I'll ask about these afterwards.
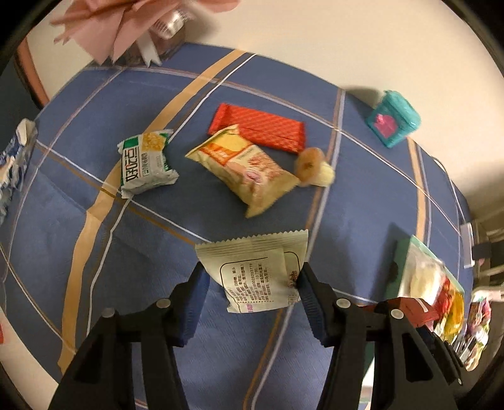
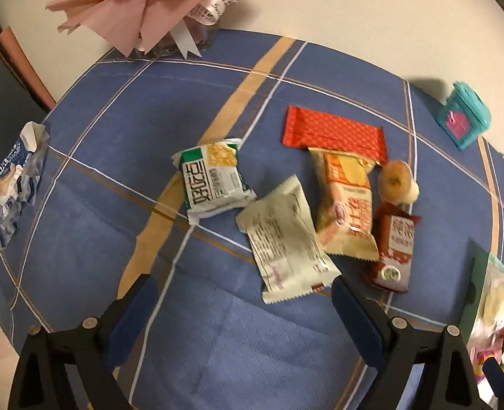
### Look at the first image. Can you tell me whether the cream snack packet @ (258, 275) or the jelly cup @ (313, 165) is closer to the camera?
the cream snack packet

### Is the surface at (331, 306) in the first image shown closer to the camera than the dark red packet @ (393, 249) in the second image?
yes

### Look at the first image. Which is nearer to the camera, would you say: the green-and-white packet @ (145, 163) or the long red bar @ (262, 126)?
the green-and-white packet

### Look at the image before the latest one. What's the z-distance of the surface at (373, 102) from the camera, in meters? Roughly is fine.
0.30 m

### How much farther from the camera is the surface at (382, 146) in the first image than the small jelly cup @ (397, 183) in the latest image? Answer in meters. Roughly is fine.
0.09 m

